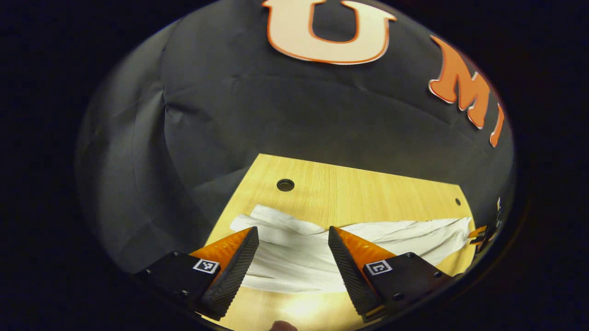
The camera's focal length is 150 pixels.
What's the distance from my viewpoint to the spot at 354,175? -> Approx. 504 mm.
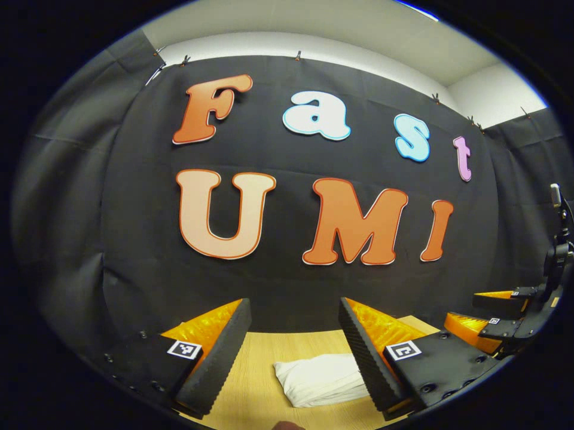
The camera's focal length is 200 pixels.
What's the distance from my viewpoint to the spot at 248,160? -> Approx. 489 mm.
